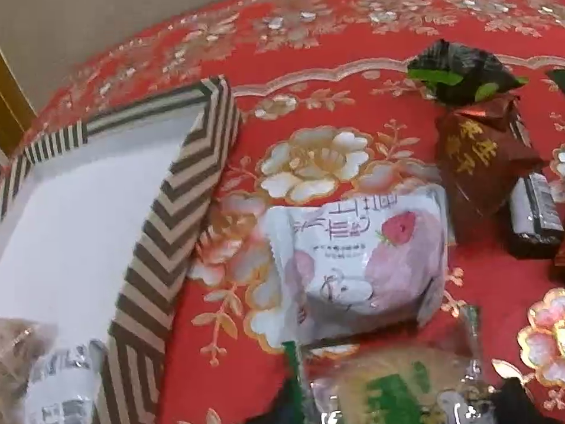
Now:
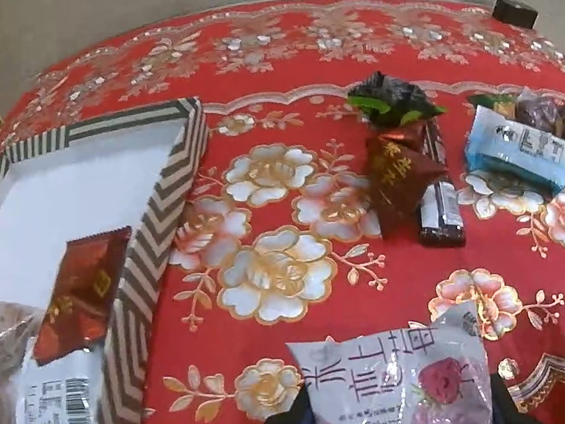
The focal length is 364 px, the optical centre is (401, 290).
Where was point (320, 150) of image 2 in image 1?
[377, 133]
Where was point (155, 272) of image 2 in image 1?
[166, 290]
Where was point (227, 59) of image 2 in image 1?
[268, 38]
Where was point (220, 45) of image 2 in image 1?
[260, 25]
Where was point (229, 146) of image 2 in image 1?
[266, 132]
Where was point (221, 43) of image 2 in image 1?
[261, 23]
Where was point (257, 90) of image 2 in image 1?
[301, 68]
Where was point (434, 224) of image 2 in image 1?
[528, 228]
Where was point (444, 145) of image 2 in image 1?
[527, 126]
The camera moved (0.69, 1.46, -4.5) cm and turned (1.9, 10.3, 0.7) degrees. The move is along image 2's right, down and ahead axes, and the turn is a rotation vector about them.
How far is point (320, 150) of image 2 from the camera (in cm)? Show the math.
In image 1: (377, 133)
Lens distortion: too large to triangulate
Depth by eye ≈ 22.8 cm
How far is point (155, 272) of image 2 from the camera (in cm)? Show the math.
In image 1: (166, 290)
Lens distortion: too large to triangulate
Depth by eye ≈ 15.0 cm
